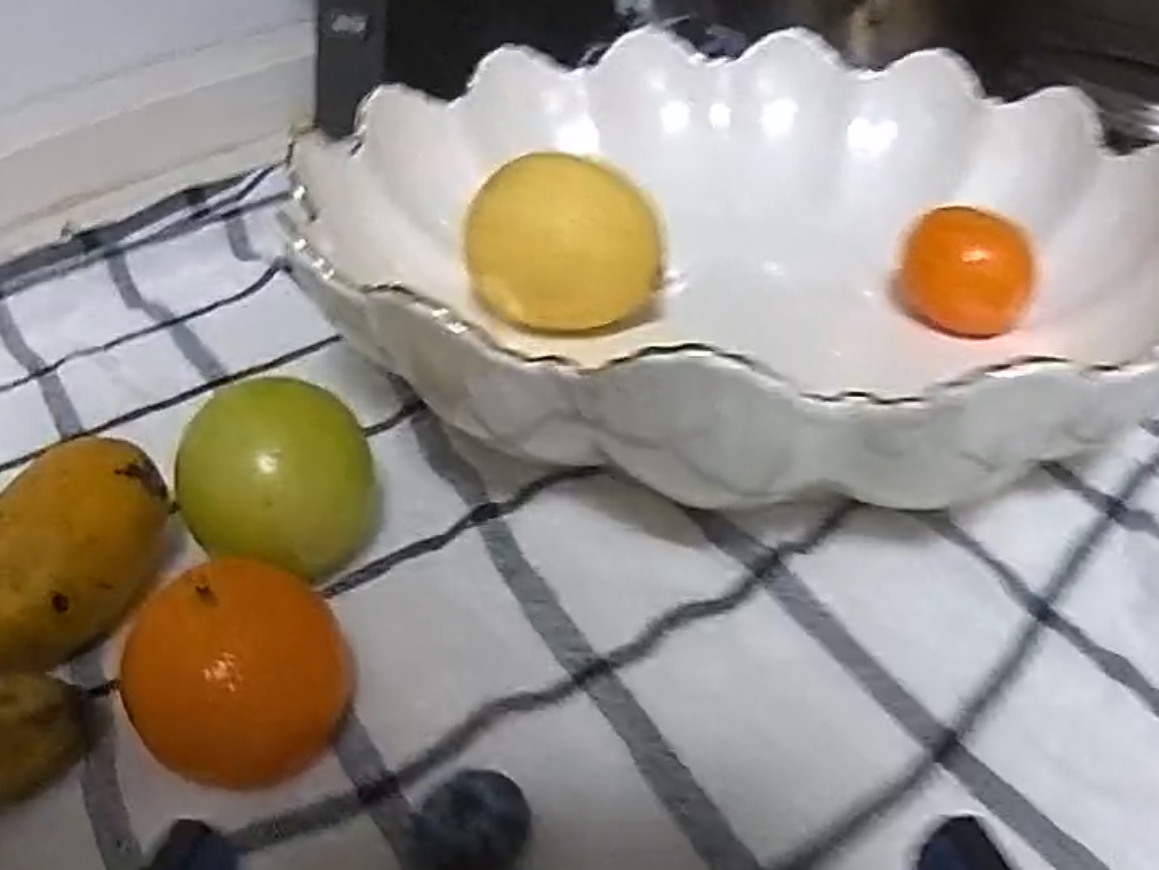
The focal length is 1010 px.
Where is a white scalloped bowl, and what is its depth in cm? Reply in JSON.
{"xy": [772, 430], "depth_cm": 18.8}
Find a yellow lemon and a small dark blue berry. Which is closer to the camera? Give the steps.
Yellow lemon: pixel (564, 243), depth ≈ 27.9 cm
Small dark blue berry: pixel (472, 823), depth ≈ 17.1 cm
Compare the depths: 17.1 < 27.9
Answer: small dark blue berry
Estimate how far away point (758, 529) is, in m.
0.245
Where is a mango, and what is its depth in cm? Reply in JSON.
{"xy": [41, 555], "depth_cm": 20.7}
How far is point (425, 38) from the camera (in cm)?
44.7
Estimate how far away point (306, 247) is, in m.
0.232
